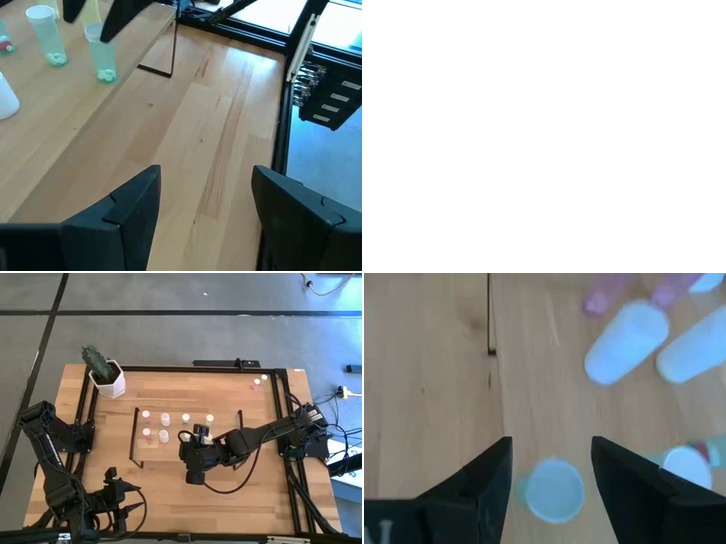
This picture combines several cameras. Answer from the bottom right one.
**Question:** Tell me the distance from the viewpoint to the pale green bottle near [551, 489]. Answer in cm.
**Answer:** 10.8 cm

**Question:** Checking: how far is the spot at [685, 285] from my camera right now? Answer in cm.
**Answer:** 21.3 cm

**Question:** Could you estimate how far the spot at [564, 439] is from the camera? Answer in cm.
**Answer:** 18.0 cm

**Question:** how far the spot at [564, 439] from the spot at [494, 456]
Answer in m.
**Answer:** 0.102 m

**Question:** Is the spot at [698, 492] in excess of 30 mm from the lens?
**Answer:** yes

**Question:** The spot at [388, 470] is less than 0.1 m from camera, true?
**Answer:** no

